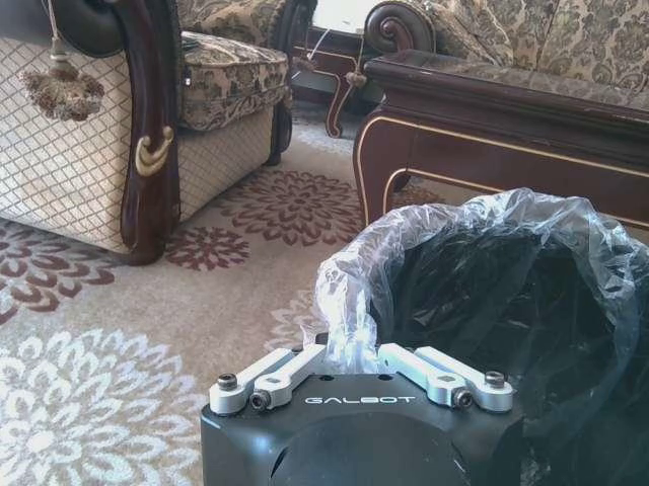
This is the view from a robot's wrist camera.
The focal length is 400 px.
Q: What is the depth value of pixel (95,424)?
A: About 58.0 cm
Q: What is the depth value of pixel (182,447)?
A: About 57.1 cm
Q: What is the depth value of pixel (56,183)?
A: About 79.5 cm
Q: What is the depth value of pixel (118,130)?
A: About 74.6 cm
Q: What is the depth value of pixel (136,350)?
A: About 70.7 cm
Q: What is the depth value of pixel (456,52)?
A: About 173.1 cm
